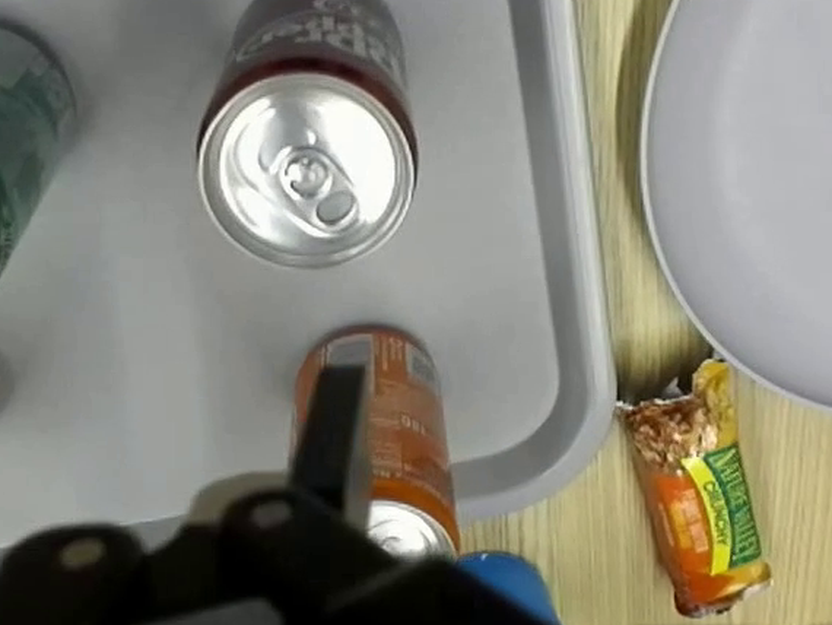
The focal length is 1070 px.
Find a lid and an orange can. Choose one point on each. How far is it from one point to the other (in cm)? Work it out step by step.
Lid: at (307, 152), depth ≈ 26.5 cm
Orange can: at (410, 524), depth ≈ 32.5 cm
Difference across the image ≈ 10.9 cm
Depth difference = 32.5 - 26.5 = 6.0 cm
Straight-line distance = √(difference across the image² + depth difference²) = √(10.9² + 6.0²) = 12.4 cm
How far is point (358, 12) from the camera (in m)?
0.314
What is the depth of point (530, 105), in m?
0.373
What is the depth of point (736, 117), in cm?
38.6
